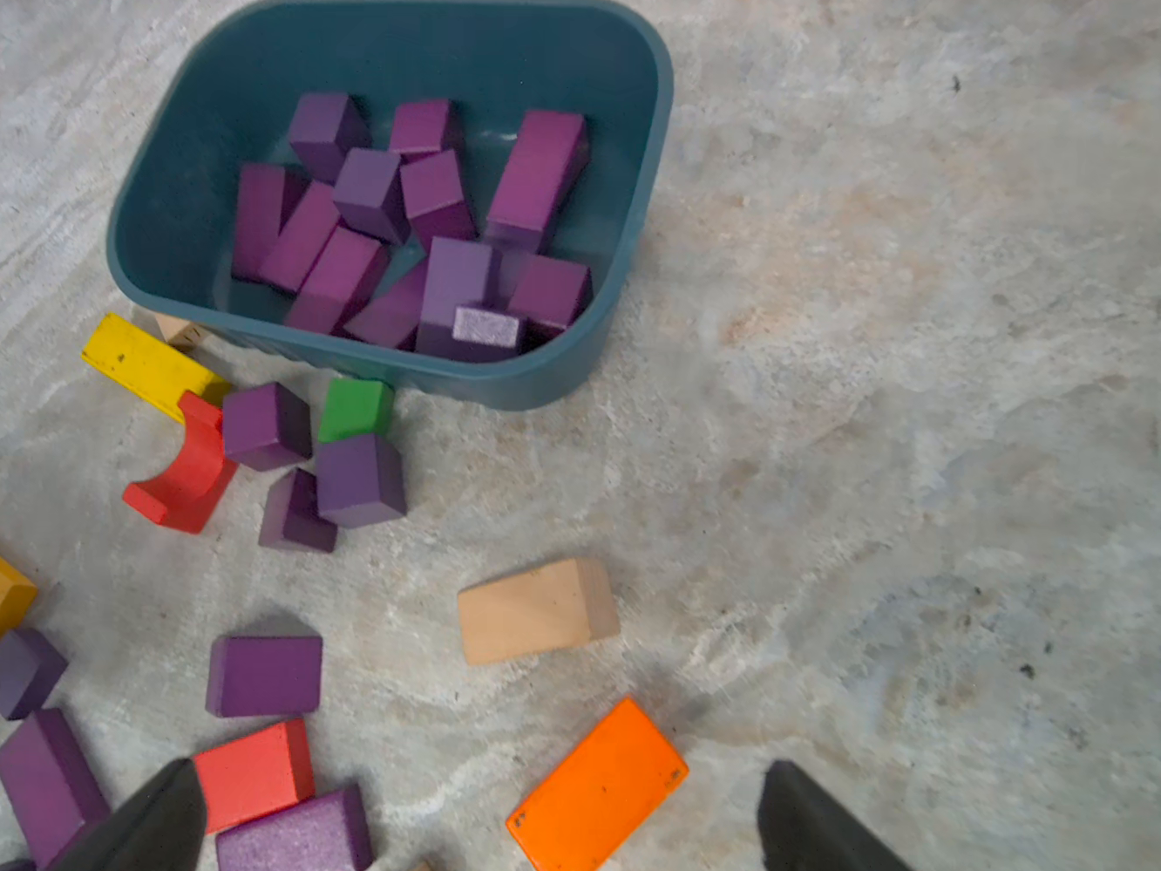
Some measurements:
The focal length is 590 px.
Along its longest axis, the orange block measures 0.063m.
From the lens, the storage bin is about 0.275m away.
